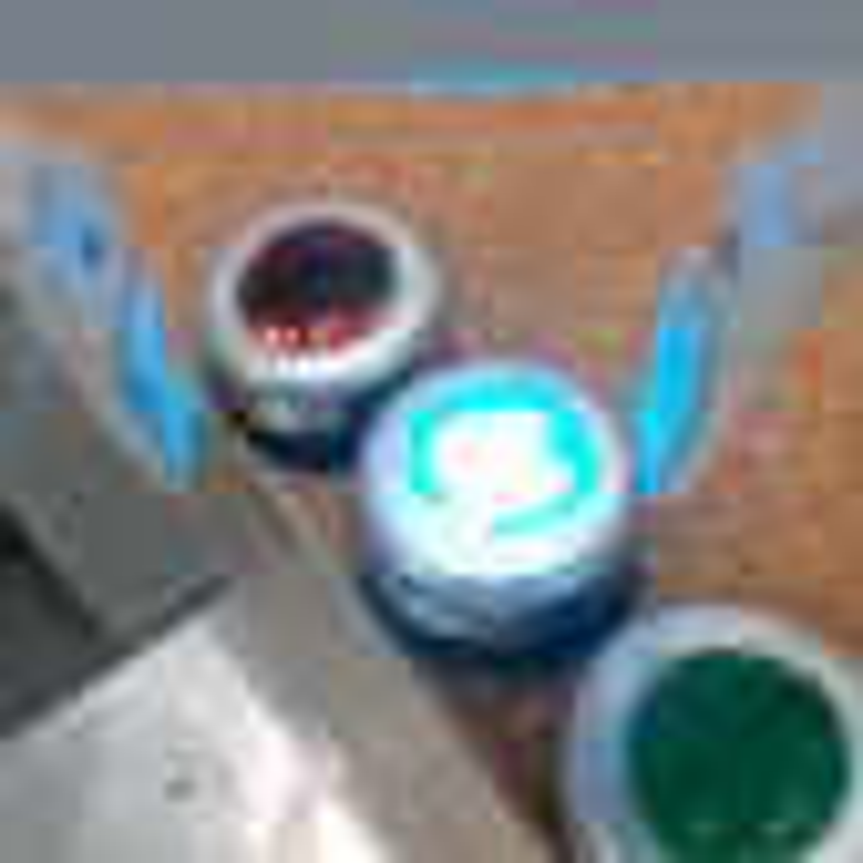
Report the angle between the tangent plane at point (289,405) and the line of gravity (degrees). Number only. 9
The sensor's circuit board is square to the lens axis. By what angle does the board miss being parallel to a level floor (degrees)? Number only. 34
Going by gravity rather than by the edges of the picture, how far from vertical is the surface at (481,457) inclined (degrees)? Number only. 87
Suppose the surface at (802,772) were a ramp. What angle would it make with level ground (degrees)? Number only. 11
